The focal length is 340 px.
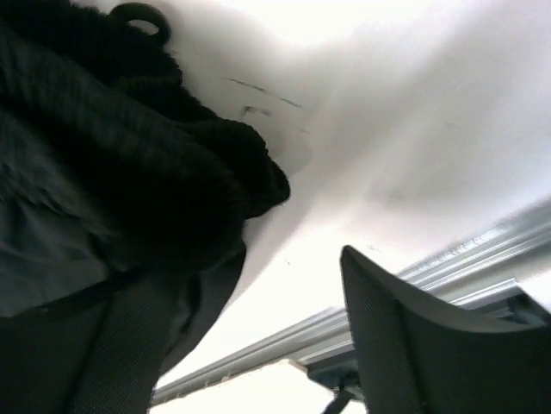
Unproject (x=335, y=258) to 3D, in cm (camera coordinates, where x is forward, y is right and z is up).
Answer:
(20.2, 3.6, -2.7)

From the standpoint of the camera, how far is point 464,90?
0.122 metres

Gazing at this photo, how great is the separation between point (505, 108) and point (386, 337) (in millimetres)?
97

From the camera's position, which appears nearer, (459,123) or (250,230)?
(459,123)

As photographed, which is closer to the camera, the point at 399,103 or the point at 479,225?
the point at 399,103

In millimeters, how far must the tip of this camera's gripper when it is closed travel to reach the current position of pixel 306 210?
42

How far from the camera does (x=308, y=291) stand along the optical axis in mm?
231

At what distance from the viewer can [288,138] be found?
15.2cm

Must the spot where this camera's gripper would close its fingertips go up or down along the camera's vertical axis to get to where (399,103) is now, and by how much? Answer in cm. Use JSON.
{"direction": "up", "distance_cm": 5.9}

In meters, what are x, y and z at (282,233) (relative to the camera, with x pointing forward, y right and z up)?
(0.196, 0.004, -0.012)

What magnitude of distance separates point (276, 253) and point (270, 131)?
0.084 meters

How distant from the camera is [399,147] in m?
0.143

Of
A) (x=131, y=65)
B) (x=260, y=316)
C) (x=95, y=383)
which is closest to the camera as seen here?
(x=95, y=383)

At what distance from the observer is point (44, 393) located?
64 millimetres

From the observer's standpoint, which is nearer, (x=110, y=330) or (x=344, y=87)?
(x=110, y=330)

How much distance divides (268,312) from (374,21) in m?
0.209

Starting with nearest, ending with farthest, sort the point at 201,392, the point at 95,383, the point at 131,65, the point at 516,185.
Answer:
the point at 95,383
the point at 131,65
the point at 516,185
the point at 201,392

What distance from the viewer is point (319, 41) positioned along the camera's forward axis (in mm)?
122

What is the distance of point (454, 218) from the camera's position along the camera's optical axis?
0.163 meters

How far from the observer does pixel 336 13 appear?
0.114 meters

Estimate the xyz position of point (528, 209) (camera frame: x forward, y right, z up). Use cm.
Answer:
(15.0, 11.4, 0.1)

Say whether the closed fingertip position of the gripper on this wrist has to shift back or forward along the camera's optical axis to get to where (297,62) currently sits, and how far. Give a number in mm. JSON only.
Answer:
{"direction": "back", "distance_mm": 21}

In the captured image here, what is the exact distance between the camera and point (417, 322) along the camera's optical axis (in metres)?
0.070

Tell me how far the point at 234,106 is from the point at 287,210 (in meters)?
0.063

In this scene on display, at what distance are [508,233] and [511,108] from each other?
68mm

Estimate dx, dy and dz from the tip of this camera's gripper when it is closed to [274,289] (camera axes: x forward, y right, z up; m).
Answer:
(0.088, 0.005, -0.038)

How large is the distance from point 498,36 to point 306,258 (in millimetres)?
141
